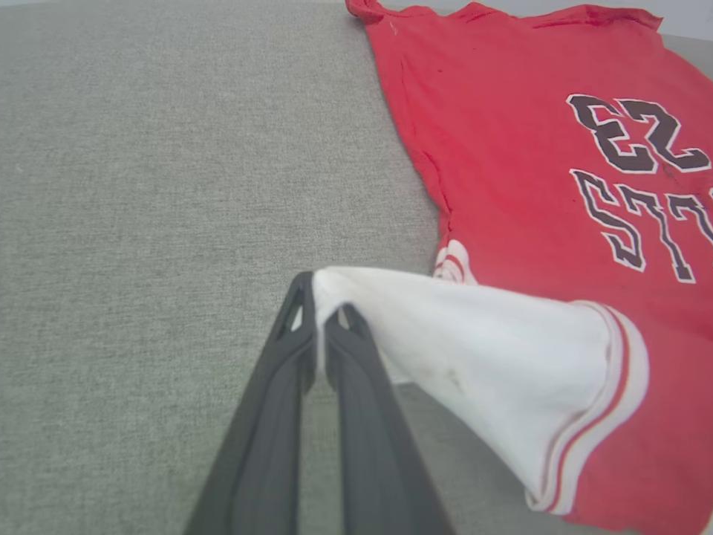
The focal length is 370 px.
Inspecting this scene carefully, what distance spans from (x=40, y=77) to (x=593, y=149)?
1.257 feet

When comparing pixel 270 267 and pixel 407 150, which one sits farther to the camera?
pixel 407 150

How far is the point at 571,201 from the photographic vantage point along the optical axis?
0.722 ft

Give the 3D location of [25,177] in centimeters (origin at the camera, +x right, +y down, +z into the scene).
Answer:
(-17.8, -4.8, 17.8)

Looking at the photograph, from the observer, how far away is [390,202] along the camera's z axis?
0.200 metres

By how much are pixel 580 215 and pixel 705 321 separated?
81 mm

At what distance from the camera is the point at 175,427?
13.7 centimetres

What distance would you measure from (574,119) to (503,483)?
24.9cm

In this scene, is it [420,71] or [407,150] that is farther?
[420,71]

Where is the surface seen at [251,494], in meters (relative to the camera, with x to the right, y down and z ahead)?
(-0.015, 0.033, 0.052)

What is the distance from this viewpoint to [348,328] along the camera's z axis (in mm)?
84

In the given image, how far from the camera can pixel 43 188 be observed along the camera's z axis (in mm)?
176

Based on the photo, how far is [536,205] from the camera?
21.4cm

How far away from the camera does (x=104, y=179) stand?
0.602 ft

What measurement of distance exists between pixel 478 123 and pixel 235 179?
0.165 metres

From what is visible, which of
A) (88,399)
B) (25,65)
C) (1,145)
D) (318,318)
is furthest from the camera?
(25,65)

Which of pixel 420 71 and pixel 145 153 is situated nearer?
pixel 145 153

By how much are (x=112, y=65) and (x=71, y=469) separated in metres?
0.256

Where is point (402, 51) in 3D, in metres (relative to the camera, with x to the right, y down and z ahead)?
(0.036, -0.170, 0.280)

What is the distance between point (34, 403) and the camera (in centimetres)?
13.1

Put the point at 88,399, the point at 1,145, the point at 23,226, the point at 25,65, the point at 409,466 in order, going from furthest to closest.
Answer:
the point at 25,65, the point at 1,145, the point at 23,226, the point at 88,399, the point at 409,466

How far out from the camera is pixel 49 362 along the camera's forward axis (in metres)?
0.138
